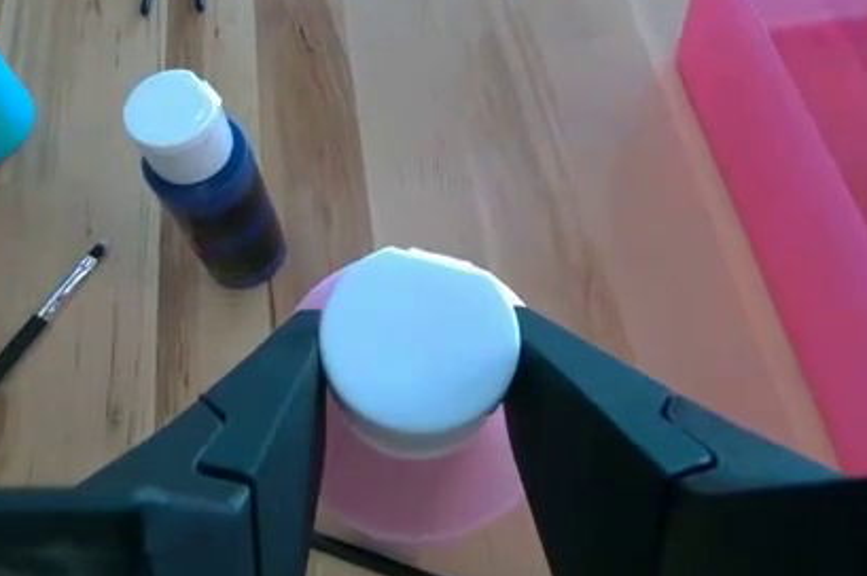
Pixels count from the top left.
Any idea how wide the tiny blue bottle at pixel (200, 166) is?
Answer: 31 millimetres
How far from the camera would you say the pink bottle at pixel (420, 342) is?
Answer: 90 millimetres
